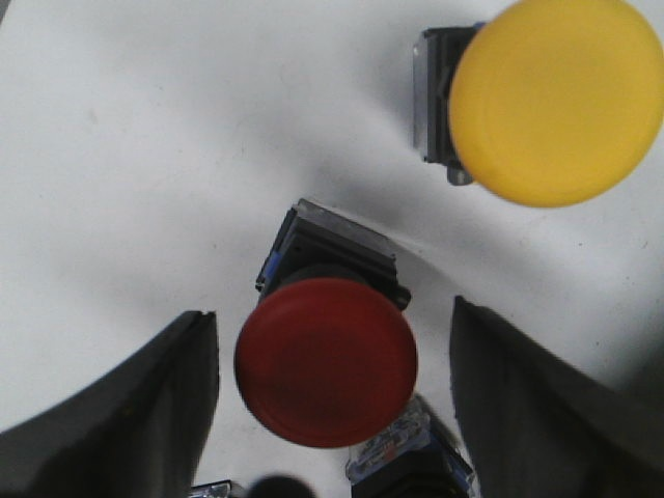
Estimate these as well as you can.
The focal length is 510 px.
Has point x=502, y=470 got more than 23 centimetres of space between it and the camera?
no
